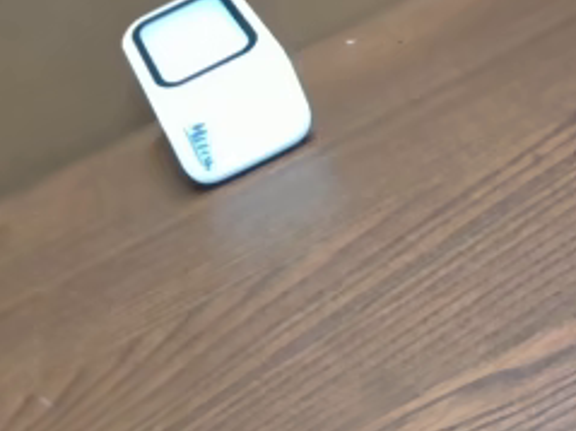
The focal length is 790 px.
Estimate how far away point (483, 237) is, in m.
0.36
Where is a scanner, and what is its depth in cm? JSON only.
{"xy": [218, 85], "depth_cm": 48.5}
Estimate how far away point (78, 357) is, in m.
0.41
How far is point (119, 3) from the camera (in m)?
0.60
